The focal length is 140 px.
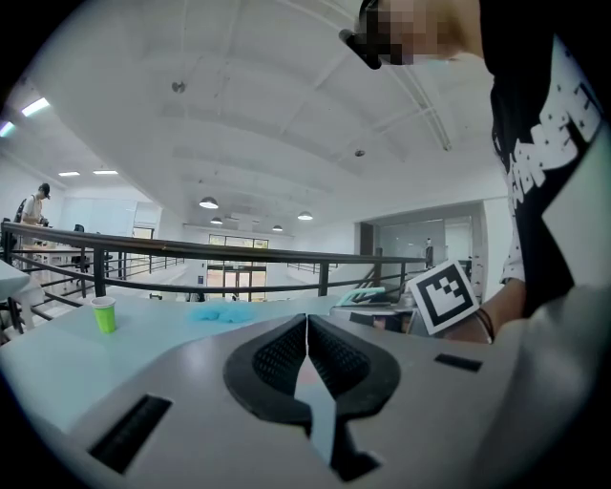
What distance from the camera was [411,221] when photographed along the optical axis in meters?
4.630

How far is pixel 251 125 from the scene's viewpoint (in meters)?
2.665

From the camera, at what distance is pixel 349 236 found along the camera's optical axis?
17.102ft

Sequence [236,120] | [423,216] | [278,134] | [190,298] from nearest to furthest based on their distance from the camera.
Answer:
[236,120] < [278,134] < [423,216] < [190,298]

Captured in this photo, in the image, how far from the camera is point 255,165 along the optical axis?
4191mm

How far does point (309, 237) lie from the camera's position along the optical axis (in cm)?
735.3

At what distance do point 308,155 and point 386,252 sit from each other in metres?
4.877

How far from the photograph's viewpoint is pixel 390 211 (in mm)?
3793

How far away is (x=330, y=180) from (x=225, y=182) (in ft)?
13.136

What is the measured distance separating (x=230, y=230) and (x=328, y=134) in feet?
18.738

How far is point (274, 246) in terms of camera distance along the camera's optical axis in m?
7.034

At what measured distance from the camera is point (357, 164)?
4049 mm

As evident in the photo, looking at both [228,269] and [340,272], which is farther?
[228,269]

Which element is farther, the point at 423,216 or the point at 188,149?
the point at 423,216

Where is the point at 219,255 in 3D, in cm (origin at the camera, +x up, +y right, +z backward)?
(-5.1, -45.2, -68.2)

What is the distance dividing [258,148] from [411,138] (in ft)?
12.820

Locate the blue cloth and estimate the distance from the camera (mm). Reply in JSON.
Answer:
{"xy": [221, 314], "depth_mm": 438}

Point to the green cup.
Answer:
(103, 314)

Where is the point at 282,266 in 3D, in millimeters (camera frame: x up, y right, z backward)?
(-1303, -1494, -8708)
